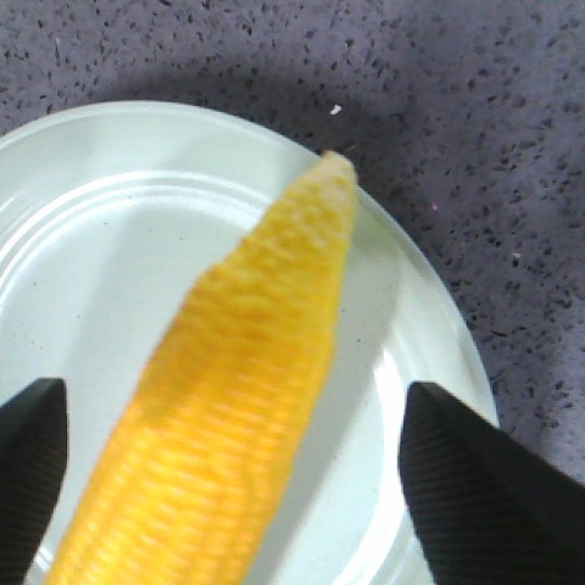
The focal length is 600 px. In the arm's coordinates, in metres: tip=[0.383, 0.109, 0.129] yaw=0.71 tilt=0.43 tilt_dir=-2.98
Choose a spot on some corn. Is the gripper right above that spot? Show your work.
Corn: pixel (185, 488)
Spot straight below the gripper: (249, 413)
Offset right in the image ≈ -0.012 m
Offset up in the image ≈ -0.017 m
Image right, in the arm's axes = (cos(yaw), sin(yaw)) = (cos(0.71), sin(0.71)) = (0.758, 0.652)
Image up, in the arm's axes = (-sin(yaw), cos(yaw)) = (-0.652, 0.758)
Move = offset right × image right + offset up × image up = -0.012 × (0.758, 0.652) + (-0.017) × (-0.652, 0.758) = (0.002, -0.021) m
Target = tip + move = (0.383, 0.109) + (0.002, -0.021) = (0.385, 0.088) m
Length of the move = √(0.002² + (-0.021)²) = 0.021 m
Lined up (within 0.02 m)? 0.021 ≥ 0.02, so no
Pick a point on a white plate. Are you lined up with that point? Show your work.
White plate: pixel (50, 262)
Spot straight below the gripper: (249, 413)
Offset right in the image ≈ -0.084 m
Offset up in the image ≈ 0.021 m
Image right, in the arm's axes = (cos(yaw), sin(yaw)) = (cos(0.71), sin(0.71)) = (0.758, 0.652)
Image up, in the arm's axes = (-sin(yaw), cos(yaw)) = (-0.652, 0.758)
Move = offset right × image right + offset up × image up = -0.084 × (0.758, 0.652) + 0.021 × (-0.652, 0.758) = (-0.077, -0.039) m
Target = tip + move = (0.383, 0.109) + (-0.077, -0.039) = (0.306, 0.070) m
Length of the move = √((-0.077)² + (-0.039)²) = 0.086 m
Lined up (within 0.02 m)? 0.086 ≥ 0.02, so no
